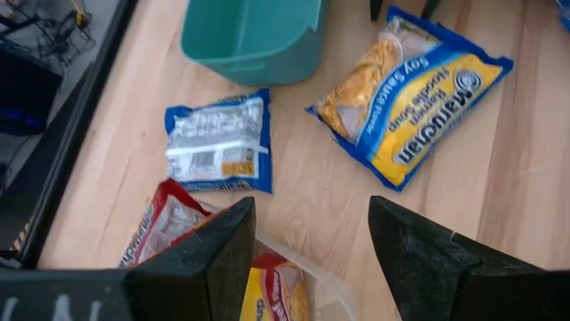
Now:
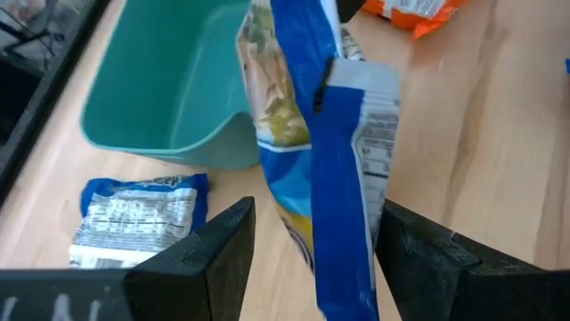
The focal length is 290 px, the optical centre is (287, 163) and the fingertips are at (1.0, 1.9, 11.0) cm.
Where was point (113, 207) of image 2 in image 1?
[197, 119]
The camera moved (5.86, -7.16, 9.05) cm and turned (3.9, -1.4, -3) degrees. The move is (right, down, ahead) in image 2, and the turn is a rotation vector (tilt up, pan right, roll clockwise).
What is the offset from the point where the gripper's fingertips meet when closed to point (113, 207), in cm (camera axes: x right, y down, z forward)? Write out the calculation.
In image 1: (197, 119)
Lens distortion: small
Without the rotation = (197, 119) rotated by (-3.9, 1.4, 3) degrees = (207, 135)
Parallax in x = 207 − 113 = 94 px
Pixels from centre = 207 − 287 = -80 px
Depth = (focal length × move right − pixels from centre × move ahead) / parallax = (290 × 5.86 − (-80) × 9.05) / 94 = (1699.4 − (-724)) / 94 = 2423.4 / 94 = 25.8 cm
Right of the camera ≈ -15.7 cm
Down from the camera ≈ 3.9 cm
Offset = (right, down, depth) − fingertips = (-15.7, 3.9, 25.8) − (1.0, 1.9, 11.0) = (-16.7, 2.0, 14.8) cm
Would the fingertips close on that exact spot? no
